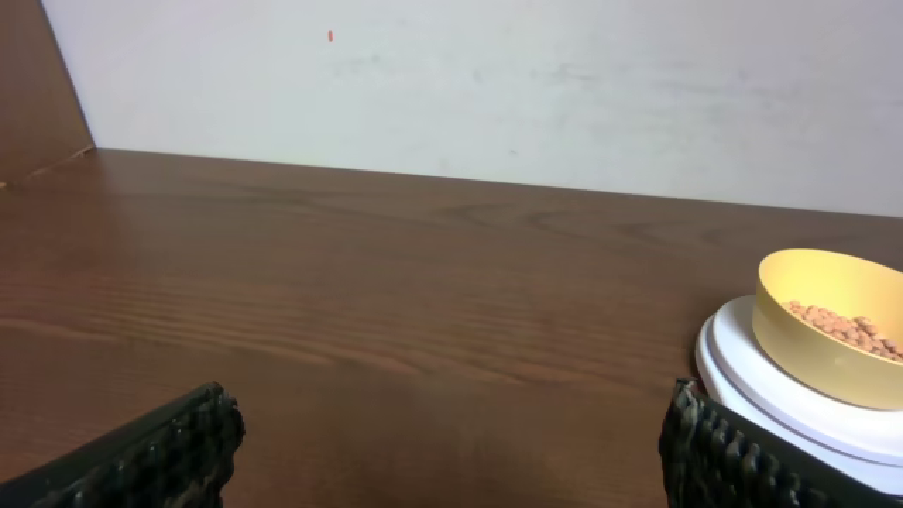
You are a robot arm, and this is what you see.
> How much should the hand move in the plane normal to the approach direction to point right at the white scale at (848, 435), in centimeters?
22.6 cm right, then 13.5 cm down
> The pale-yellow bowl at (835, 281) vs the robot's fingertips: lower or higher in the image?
Higher
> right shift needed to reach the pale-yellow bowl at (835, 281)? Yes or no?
Yes
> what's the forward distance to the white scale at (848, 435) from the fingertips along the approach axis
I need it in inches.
About 4.6 in
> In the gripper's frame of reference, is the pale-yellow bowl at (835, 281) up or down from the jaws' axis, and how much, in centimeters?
8.8 cm down
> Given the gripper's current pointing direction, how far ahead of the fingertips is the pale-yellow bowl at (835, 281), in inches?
About 8.4 in
